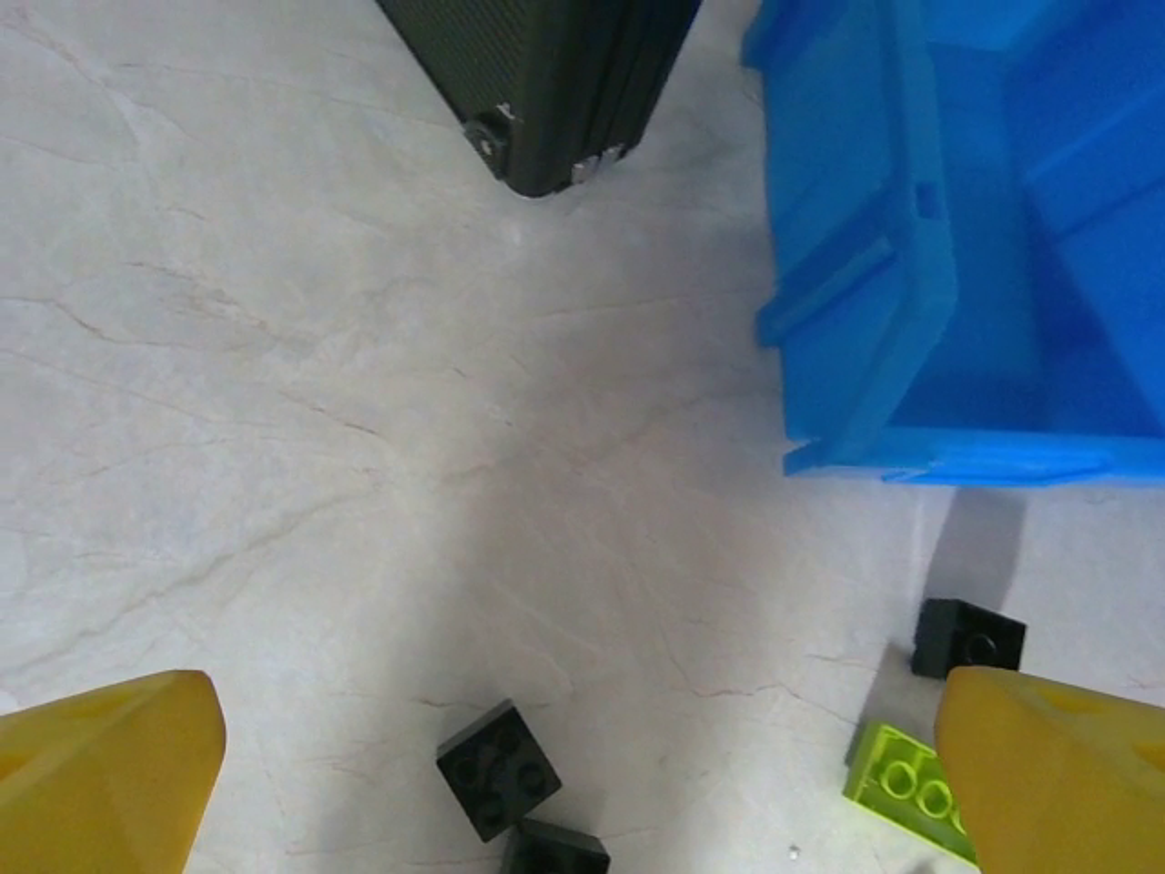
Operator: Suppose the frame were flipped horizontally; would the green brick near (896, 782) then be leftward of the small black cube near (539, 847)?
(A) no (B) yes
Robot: B
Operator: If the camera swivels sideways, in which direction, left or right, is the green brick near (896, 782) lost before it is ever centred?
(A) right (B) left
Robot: B
